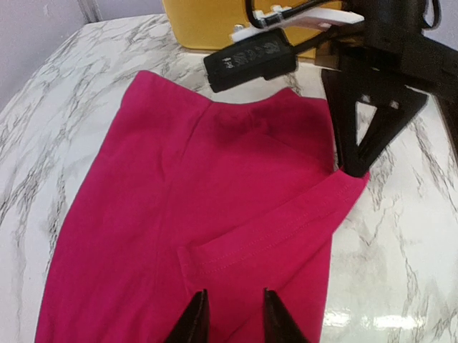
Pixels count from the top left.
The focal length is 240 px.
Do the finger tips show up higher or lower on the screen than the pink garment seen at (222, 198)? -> In the 2D image, the finger tips appear lower than the pink garment seen at (222, 198).
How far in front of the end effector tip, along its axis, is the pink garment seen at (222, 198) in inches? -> Estimated 3.8 inches.
